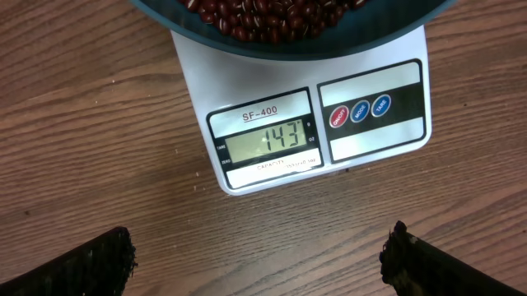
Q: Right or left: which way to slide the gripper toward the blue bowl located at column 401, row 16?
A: right
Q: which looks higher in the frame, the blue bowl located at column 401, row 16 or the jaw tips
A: The blue bowl located at column 401, row 16.
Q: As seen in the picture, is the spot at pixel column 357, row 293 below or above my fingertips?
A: Below.
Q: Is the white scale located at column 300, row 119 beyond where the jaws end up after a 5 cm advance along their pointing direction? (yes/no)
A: Yes.
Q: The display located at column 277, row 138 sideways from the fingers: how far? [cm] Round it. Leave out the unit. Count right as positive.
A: +1
